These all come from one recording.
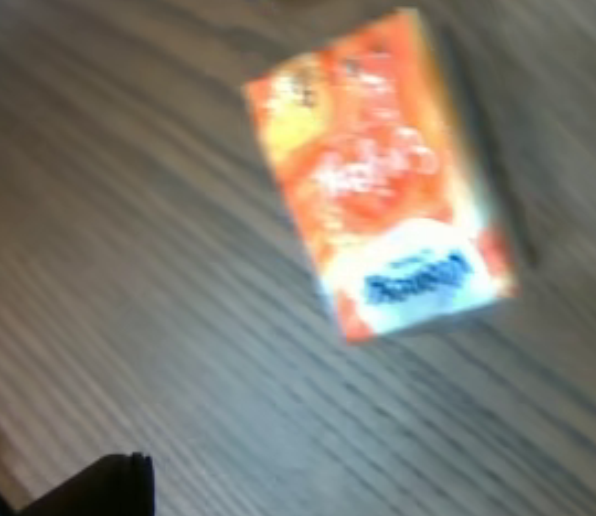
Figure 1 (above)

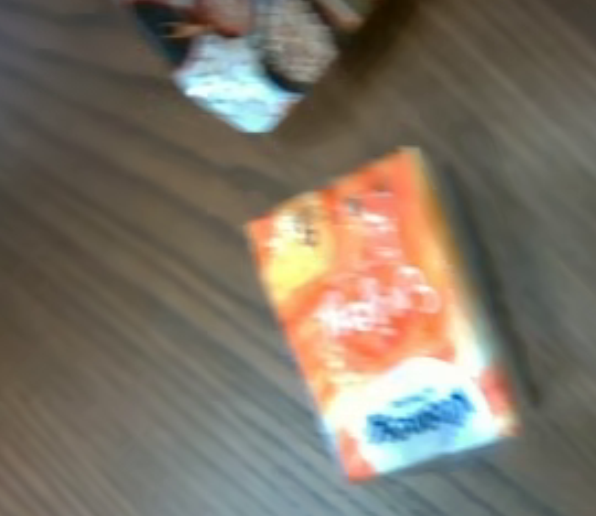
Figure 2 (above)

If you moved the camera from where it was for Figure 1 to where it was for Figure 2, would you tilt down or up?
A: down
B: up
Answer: B
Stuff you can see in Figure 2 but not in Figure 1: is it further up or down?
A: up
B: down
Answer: A
